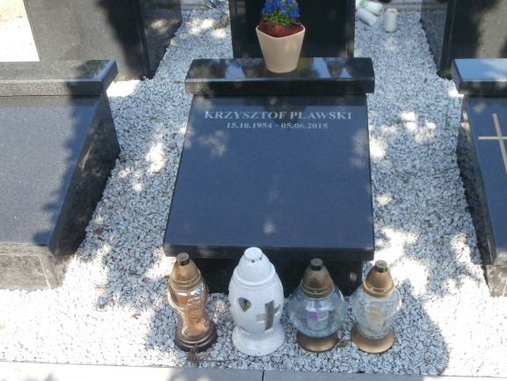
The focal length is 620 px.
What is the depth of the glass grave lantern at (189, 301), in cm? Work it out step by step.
Endpoints: (182, 252), (198, 351)
Real span ~ 26.8 cm
Span in the image = sqrt((198 - 182)**2 + (351 - 252)**2) = 100 px
Depth = focal length * real span / span in the image = 620 * 26.8 / 100 = 166.2 cm
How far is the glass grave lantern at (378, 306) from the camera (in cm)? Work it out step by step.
Endpoints: (376, 260), (379, 353)
Real span ~ 24.5 cm
Span in the image = sqrt((379 - 376)**2 + (353 - 260)**2) = 93 px
Depth = focal length * real span / span in the image = 620 * 24.5 / 93 = 163.3 cm
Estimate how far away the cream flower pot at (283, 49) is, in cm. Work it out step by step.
Endpoints: (255, 30), (305, 30)
Real span ~ 17.2 cm
Span in the image = 305 - 255 = 50 px
Depth = focal length * real span / span in the image = 620 * 17.2 / 50 = 213.3 cm
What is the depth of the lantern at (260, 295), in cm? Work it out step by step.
Endpoints: (254, 246), (257, 356)
Real span ~ 29.3 cm
Span in the image = sqrt((257 - 254)**2 + (356 - 246)**2) = 110 px
Depth = focal length * real span / span in the image = 620 * 29.3 / 110 = 165.1 cm
